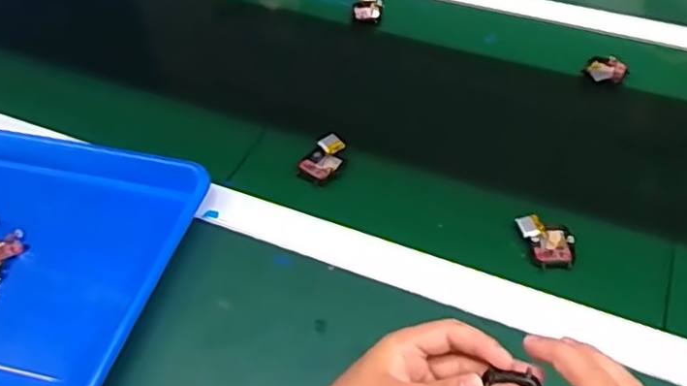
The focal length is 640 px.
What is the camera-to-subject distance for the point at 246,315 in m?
0.53

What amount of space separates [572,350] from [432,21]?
0.52 m

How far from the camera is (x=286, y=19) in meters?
1.41

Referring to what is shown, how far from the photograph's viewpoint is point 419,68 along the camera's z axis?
80.9 centimetres

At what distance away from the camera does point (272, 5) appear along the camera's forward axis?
1360 millimetres

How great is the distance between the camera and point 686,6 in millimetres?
842

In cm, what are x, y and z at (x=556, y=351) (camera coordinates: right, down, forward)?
(12.2, 9.0, 36.2)

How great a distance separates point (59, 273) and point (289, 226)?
0.657 ft

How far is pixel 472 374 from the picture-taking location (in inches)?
15.51

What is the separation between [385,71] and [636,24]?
30.8 centimetres

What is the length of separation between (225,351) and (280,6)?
1.00 m

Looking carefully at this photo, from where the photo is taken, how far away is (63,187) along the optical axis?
2.006 ft

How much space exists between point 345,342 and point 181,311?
0.442 feet

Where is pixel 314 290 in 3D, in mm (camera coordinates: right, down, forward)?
(-23, 80, 535)

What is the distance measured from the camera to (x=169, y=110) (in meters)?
1.06

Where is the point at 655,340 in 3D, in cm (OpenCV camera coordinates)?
(24.9, 11.7, 50.0)

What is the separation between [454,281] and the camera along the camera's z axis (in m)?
0.56

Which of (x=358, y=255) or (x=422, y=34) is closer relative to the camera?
(x=358, y=255)

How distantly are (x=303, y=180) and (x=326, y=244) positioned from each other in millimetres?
69
